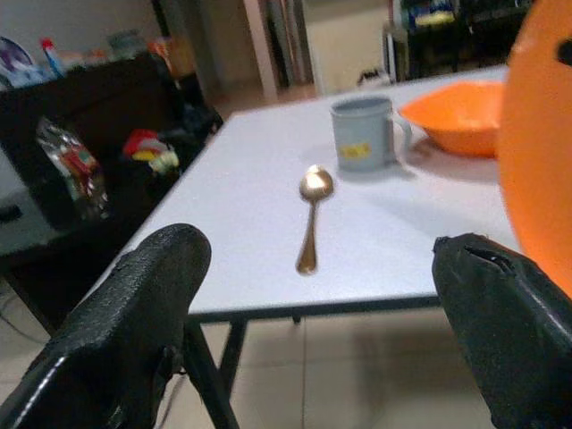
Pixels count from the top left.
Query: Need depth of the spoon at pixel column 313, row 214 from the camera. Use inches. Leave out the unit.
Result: 15.8
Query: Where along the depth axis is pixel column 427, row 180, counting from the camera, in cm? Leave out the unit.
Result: 42.1
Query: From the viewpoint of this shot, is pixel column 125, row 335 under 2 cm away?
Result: nope
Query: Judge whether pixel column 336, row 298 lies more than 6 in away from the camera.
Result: yep
